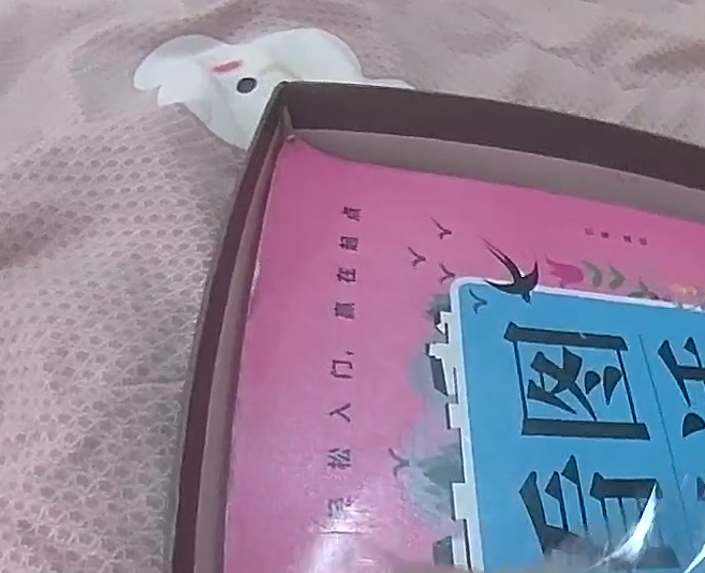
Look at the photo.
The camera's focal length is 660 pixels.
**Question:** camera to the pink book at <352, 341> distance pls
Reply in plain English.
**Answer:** Close to 0.176 m.

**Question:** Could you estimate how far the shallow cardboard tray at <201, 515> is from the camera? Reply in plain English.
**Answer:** Close to 0.124 m.

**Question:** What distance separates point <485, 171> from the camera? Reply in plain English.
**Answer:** Somewhere near 0.226 m.

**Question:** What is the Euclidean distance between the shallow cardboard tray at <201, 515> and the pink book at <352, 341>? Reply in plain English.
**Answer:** Roughly 0.067 m.

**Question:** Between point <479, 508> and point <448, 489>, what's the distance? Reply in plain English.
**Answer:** My estimate is 0.009 m.

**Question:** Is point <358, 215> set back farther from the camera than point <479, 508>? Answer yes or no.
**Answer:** yes

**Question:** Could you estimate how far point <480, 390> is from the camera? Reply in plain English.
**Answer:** About 0.170 m.

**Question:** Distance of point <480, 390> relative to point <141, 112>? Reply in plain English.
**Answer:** 0.146 m

